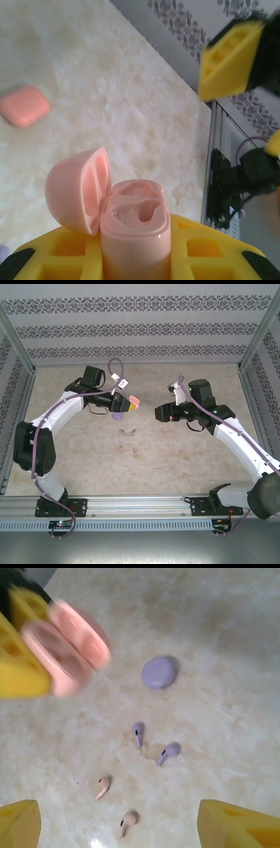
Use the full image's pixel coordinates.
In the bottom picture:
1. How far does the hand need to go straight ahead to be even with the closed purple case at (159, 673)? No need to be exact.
11 inches
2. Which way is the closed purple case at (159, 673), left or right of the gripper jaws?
Right
